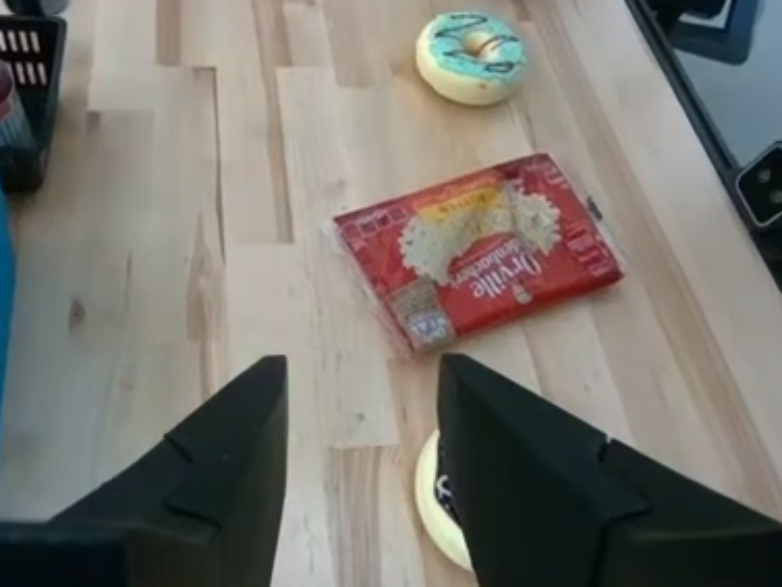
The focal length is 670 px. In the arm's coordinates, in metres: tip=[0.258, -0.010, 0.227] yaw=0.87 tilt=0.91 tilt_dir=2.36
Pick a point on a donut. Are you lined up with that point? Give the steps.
Donut: pixel (469, 46)
Spot straight below the gripper: (274, 575)
Error right in the picture ≈ 0.134 m
Error up in the picture ≈ 0.353 m
Picture right, in the arm's axes = (cos(yaw), sin(yaw)) = (cos(0.87), sin(0.87)) = (0.645, 0.764)
Picture up, in the arm's axes = (-sin(yaw), cos(yaw)) = (-0.764, 0.645)
Move = error right · picture right + error up · picture up = 0.134 · (0.645, 0.764) + 0.353 · (-0.764, 0.645) = (-0.183, 0.330) m
Target = tip + move = (0.258, -0.010) + (-0.183, 0.330) = (0.075, 0.320) m
Distance to move = √((-0.183)² + 0.330²) = 0.377 m
Lined up (within 0.02 m)? 0.377 ≥ 0.02, so no
